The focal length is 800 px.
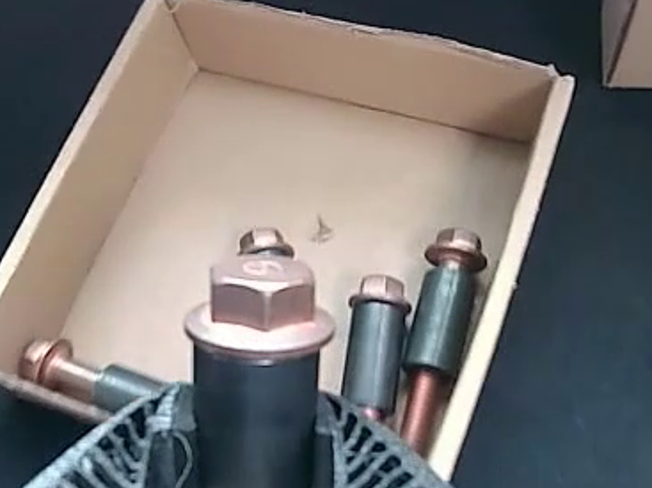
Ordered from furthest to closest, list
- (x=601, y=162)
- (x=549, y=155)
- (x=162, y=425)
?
(x=601, y=162), (x=549, y=155), (x=162, y=425)

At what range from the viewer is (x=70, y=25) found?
362 millimetres

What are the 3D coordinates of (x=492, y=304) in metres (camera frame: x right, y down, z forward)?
(0.049, 0.018, 0.241)

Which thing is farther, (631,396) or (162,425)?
(631,396)

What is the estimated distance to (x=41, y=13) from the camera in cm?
36.7

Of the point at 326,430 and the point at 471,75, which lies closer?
the point at 326,430

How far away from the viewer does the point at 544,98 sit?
282 mm

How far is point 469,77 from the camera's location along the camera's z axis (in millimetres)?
285

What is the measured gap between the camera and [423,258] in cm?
29.1

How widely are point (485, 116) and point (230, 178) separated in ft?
0.323

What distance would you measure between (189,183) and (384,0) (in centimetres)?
11.8

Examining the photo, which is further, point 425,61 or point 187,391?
point 425,61

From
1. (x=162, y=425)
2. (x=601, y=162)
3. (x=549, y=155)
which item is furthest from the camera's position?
(x=601, y=162)

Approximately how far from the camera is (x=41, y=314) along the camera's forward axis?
273mm

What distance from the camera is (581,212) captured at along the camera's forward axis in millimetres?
297

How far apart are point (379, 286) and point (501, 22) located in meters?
0.139

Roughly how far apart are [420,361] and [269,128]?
0.390 feet

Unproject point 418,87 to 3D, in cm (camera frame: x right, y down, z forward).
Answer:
(3.3, -5.7, 29.9)

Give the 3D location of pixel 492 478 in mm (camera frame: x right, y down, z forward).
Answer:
(53, 75, 258)

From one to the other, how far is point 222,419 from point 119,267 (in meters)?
0.195

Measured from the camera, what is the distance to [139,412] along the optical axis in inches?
4.81

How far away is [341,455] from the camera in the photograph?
4.47 inches

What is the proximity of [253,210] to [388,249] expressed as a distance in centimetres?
5.4
